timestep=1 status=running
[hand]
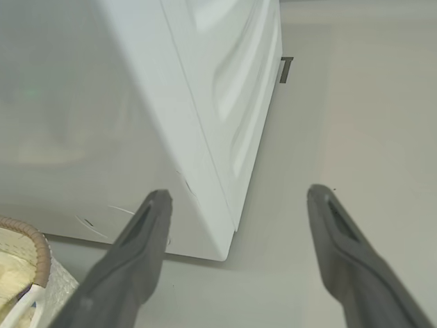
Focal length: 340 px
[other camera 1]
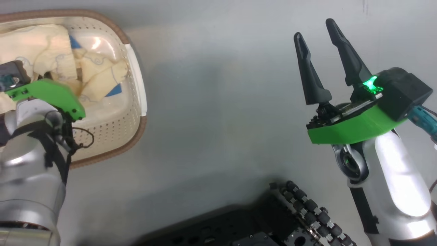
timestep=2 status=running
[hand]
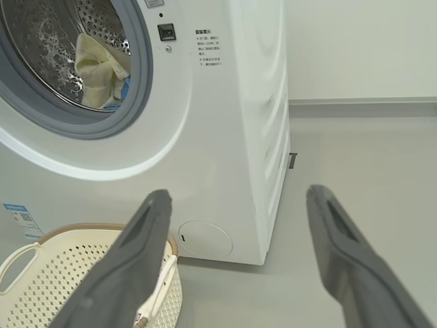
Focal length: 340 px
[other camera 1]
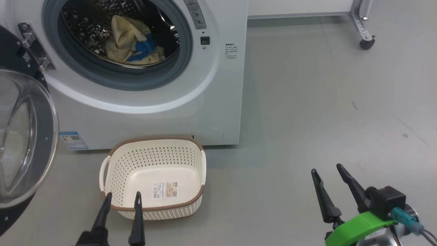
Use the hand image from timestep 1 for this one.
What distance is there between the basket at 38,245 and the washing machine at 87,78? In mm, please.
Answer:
Roughly 193 millimeters.
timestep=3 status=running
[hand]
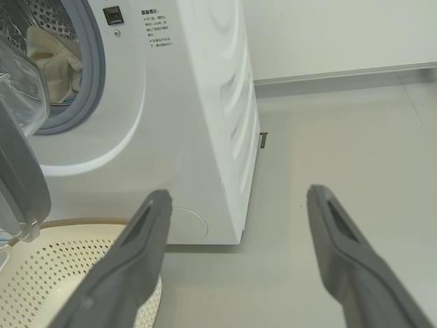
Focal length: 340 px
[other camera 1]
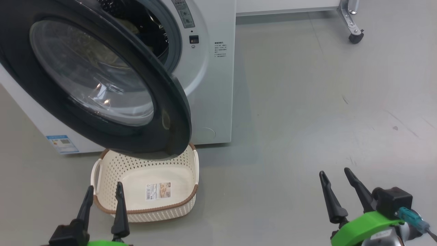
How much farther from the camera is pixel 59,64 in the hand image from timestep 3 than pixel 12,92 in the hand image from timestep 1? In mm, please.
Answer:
424 millimeters.
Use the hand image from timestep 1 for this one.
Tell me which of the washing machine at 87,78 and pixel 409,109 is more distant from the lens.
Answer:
Pixel 409,109.
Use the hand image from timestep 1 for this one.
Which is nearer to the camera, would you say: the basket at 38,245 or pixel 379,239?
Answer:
The basket at 38,245.
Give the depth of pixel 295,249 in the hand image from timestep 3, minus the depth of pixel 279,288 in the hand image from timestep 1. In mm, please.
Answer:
275 millimeters.
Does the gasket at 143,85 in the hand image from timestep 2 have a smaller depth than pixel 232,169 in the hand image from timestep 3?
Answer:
Yes.
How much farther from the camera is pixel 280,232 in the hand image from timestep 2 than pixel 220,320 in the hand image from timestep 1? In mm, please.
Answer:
378 millimeters.
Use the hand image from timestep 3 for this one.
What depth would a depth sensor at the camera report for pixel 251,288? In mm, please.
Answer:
Roughly 623 millimeters.
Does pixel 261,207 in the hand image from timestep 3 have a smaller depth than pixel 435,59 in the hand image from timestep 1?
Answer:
No.
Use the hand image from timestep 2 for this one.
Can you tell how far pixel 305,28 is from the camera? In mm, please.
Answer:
Roughly 993 millimeters.
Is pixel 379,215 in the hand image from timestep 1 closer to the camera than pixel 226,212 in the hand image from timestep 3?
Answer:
Yes.
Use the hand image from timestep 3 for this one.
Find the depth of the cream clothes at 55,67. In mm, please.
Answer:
Roughly 660 millimeters.
